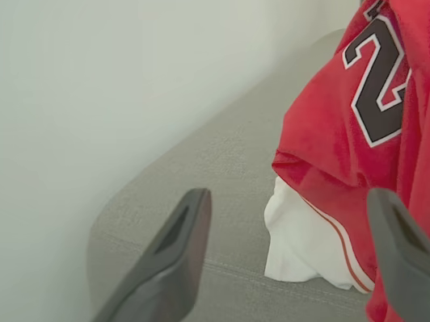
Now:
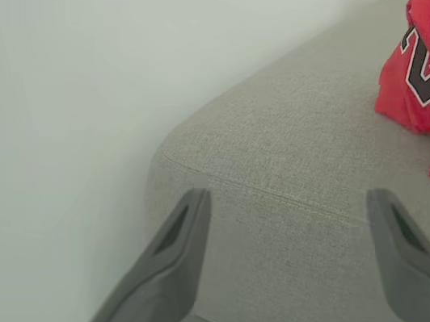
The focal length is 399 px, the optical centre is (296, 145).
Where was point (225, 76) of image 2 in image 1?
[161, 137]
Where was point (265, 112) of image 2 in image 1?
[190, 181]
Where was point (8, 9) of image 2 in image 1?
out of view
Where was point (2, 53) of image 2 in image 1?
out of view
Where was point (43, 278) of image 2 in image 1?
out of view
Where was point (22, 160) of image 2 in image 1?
out of view
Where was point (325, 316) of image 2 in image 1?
out of view
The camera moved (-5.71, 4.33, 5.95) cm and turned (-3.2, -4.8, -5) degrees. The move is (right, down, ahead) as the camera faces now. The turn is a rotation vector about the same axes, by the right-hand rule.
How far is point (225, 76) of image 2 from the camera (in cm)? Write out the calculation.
Match in image 1: (161, 137)
Lens distortion: small
Without the rotation = (161, 137) rotated by (3.2, 4.8, 5) degrees = (199, 105)
Shift in y = 105 - 76 = 29 px
Pixels from centre = 105 - 145 = -40 px
Depth = (focal length × move down - pixels from centre × move ahead) / shift = (399 × 4.33 - (-40) × 5.95) / 29 = (1727.67 - (-238)) / 29 = 1965.67 / 29 = 67.8 cm
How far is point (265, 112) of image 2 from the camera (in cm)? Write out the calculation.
Match in image 1: (190, 181)
Lens distortion: small
Without the rotation = (190, 181) rotated by (3.2, 4.8, 5) degrees = (224, 150)
Shift in x = 224 - 265 = -41 px
Pixels from centre = 224 - 296 = -72 px
Depth = (focal length × move right - pixels from centre × move ahead) / shift = (399 × (-5.71) - (-72) × 5.95) / (-41) = (-2278.29 - (-428.4)) / (-41) = -1849.89 / (-41) = 45.1 cm
